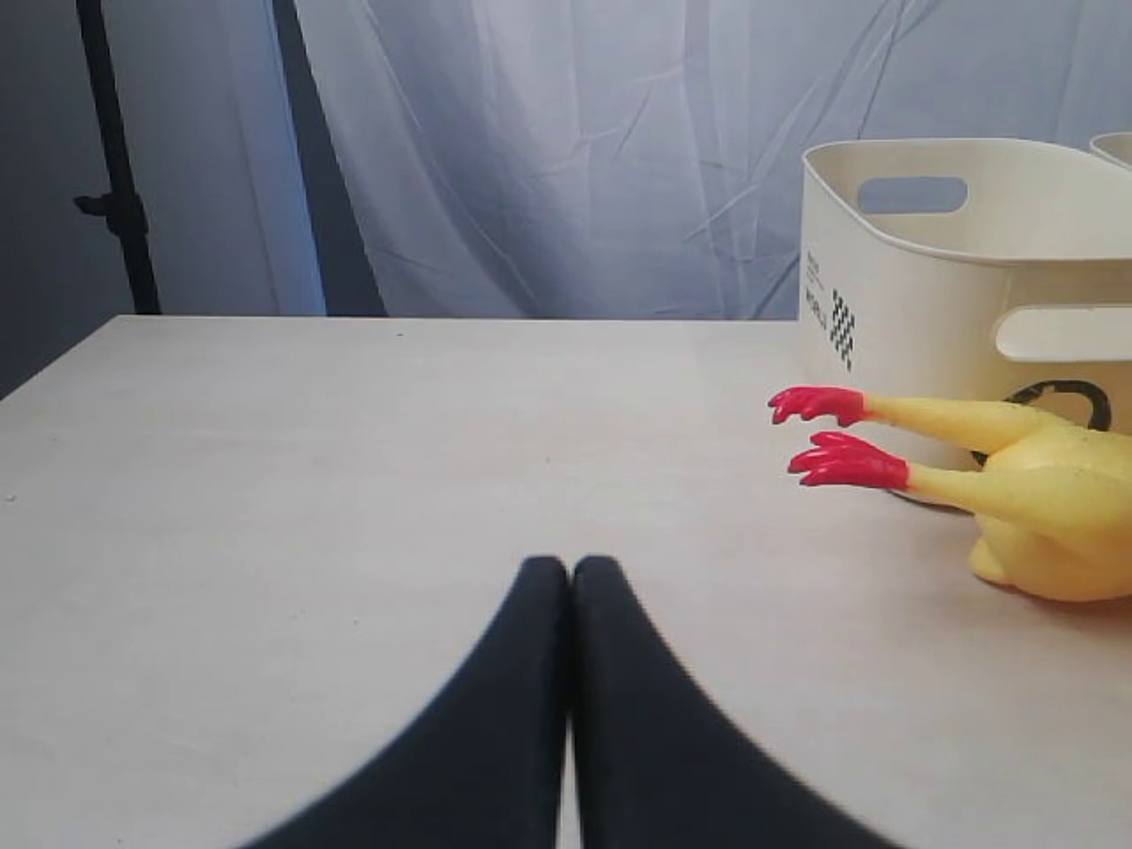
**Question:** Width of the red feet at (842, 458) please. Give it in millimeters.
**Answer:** 20 millimeters

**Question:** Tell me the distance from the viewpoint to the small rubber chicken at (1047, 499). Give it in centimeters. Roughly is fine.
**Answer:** 35 centimeters

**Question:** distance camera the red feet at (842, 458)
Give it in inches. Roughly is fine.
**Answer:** 14 inches

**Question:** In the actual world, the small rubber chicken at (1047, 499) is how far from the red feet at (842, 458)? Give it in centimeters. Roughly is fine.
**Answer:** 8 centimeters

